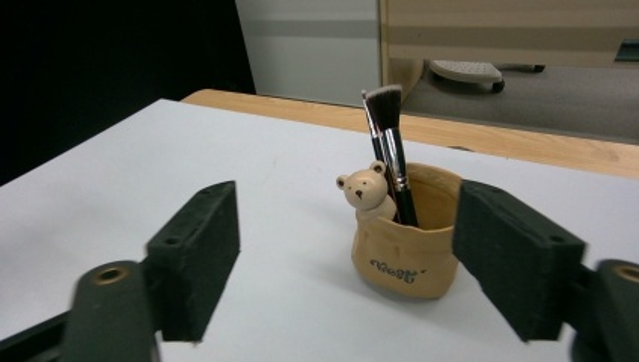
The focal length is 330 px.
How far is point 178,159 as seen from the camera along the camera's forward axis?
452 millimetres

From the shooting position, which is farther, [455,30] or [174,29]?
[174,29]

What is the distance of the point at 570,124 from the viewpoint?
139.5cm

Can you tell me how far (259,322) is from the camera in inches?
9.71

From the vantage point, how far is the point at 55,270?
319 mm

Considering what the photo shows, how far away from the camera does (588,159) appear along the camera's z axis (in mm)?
360

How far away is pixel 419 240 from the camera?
0.200 meters

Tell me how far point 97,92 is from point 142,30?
1.029 ft

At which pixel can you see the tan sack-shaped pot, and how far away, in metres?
(407,252), 0.209 metres

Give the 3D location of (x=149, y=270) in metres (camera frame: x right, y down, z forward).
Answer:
(-0.034, 0.018, 0.065)

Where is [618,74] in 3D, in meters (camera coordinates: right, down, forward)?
(1.518, -0.536, 1.650)

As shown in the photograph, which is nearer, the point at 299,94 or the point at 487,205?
the point at 487,205

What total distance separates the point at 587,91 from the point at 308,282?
1.923 metres

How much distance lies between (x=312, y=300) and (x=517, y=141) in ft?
1.071

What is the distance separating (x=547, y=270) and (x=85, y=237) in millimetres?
415

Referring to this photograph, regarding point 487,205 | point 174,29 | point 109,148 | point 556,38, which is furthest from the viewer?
point 174,29

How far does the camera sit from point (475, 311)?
22.9 cm

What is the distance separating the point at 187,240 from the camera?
0.067 metres
